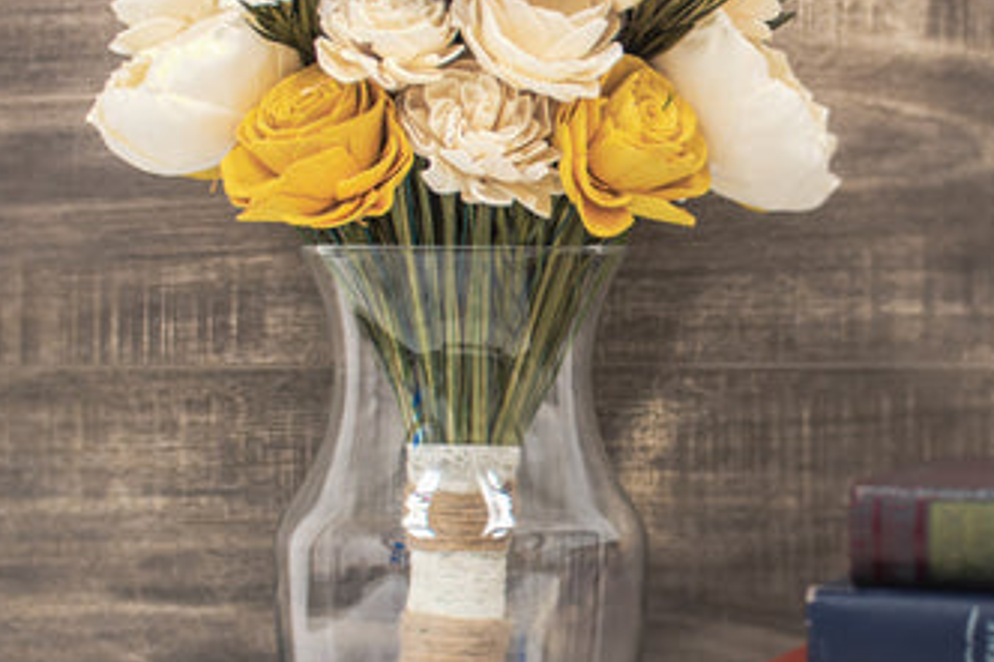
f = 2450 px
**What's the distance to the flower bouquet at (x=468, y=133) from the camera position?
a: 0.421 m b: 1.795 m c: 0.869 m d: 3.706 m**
c

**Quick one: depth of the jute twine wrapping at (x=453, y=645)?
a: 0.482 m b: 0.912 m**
b

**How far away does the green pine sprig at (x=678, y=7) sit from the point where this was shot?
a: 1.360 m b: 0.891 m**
b

